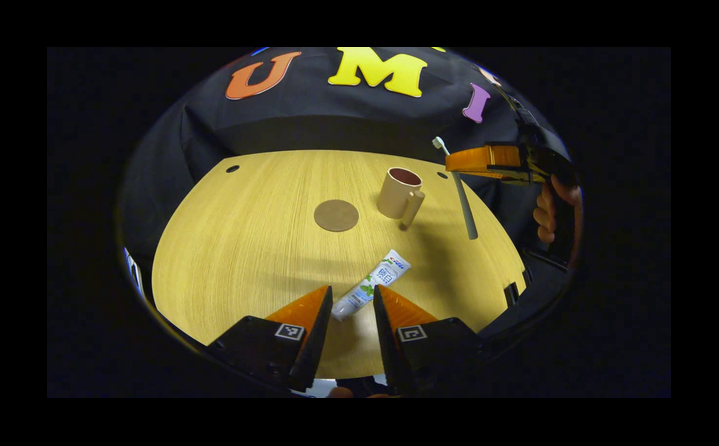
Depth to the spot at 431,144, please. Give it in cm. 62.3 centimeters
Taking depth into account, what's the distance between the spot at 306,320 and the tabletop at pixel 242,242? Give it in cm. 27.1 centimeters
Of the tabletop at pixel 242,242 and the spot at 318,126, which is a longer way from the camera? The spot at 318,126
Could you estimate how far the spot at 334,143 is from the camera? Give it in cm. 57.6 centimeters
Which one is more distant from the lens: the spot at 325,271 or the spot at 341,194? The spot at 341,194
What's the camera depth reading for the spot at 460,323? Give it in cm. 6.2 centimeters
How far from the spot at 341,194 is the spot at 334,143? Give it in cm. 35.7 centimeters
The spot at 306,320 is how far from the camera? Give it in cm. 8.2 centimeters
